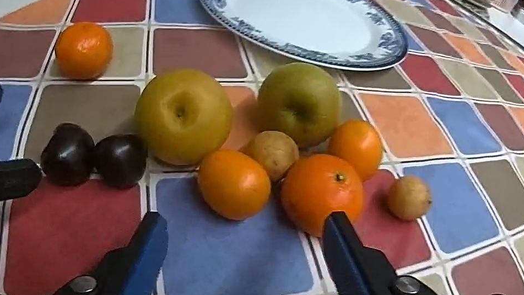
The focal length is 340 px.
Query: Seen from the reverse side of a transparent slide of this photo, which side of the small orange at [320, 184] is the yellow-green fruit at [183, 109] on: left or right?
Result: right
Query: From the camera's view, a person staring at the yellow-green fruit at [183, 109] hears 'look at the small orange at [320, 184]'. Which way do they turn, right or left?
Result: right
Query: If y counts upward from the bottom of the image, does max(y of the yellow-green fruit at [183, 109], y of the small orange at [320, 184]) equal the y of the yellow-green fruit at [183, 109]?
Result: yes
